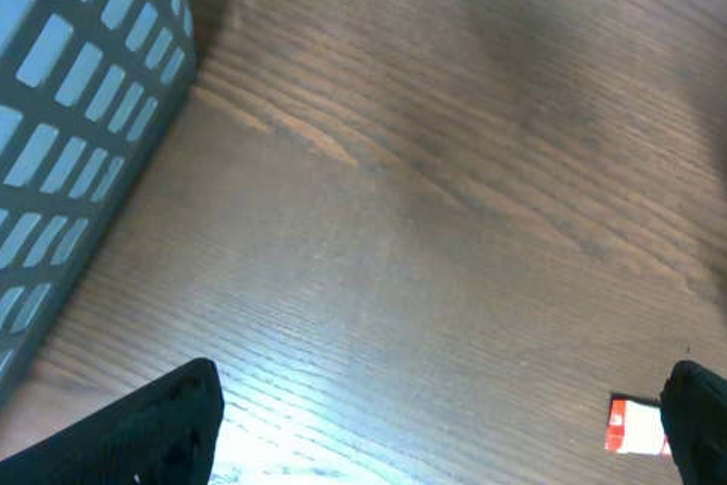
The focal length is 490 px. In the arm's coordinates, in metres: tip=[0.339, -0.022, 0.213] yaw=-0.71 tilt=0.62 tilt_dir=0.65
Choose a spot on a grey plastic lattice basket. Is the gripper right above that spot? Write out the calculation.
Grey plastic lattice basket: at (76, 45)
Where the gripper would land: (385, 319)
Offset right in the image ≈ -0.132 m
Offset up in the image ≈ 0.115 m
Image right, in the arm's axes = (cos(yaw), sin(yaw)) = (cos(-0.71), sin(-0.71)) = (0.758, -0.652)
Image up, in the arm's axes = (-sin(yaw), cos(yaw)) = (0.652, 0.758)
Move = offset right × image right + offset up × image up = -0.132 × (0.758, -0.652) + 0.115 × (0.652, 0.758) = (-0.025, 0.173) m
New position = tip + move = (0.339, -0.022) + (-0.025, 0.173) = (0.314, 0.151) m
Distance to move = √((-0.025)² + 0.173²) = 0.175 m
Lined up (within 0.02 m)? 0.175 ≥ 0.02, so no
